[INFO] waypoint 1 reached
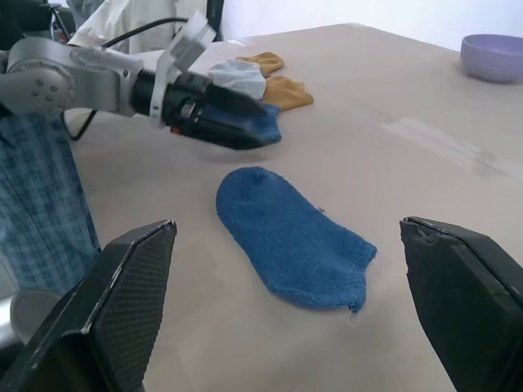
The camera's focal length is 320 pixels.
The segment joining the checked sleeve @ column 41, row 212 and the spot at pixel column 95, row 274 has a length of 0.740m.
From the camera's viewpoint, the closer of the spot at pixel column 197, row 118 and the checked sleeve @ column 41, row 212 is the spot at pixel column 197, row 118.
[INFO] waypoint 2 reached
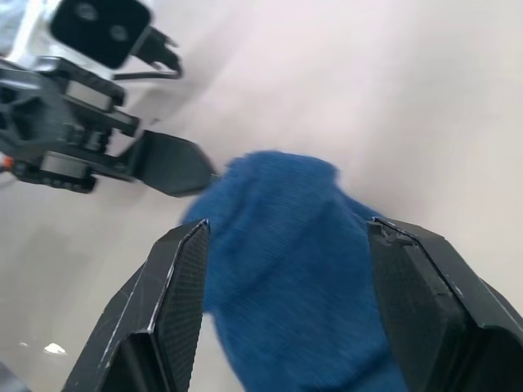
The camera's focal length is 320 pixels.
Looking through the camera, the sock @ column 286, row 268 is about 0.145m away.
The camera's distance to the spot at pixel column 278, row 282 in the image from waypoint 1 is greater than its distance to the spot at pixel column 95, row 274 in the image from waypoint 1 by 0.151m.
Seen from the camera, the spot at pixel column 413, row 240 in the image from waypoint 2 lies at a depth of 0.077m.
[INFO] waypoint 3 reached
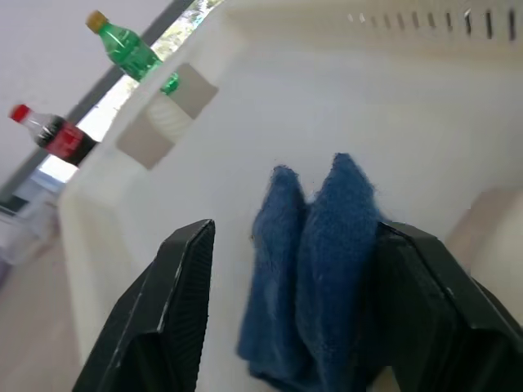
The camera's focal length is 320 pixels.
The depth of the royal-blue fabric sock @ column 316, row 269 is 0.083m.
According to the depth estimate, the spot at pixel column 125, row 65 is 0.449m from the camera.
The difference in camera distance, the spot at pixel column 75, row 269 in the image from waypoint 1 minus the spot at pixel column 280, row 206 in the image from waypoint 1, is 0.529m.
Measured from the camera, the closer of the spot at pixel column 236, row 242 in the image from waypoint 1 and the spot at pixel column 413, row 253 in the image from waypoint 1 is the spot at pixel column 413, row 253 in the image from waypoint 1.
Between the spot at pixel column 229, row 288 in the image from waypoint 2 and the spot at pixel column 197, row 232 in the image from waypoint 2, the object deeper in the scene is the spot at pixel column 229, row 288 in the image from waypoint 2.
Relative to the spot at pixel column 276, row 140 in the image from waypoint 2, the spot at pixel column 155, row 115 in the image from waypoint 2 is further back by 0.041m.
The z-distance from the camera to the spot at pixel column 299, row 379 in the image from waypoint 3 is 0.099m.
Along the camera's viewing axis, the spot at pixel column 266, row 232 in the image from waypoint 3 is 0.098m out.
